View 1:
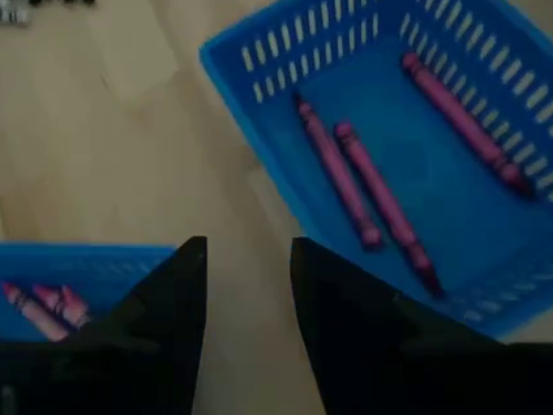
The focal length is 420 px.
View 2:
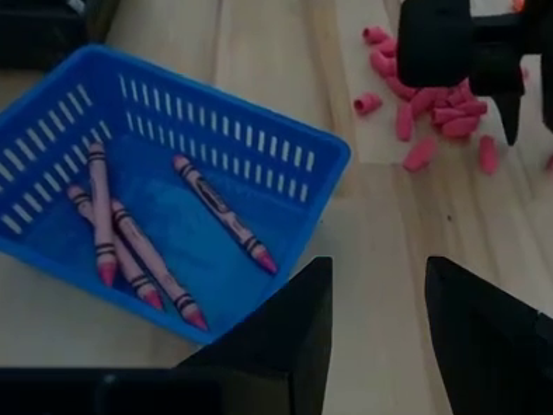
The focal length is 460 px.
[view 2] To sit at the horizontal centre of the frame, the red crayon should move right.
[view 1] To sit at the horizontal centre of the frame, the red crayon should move left.
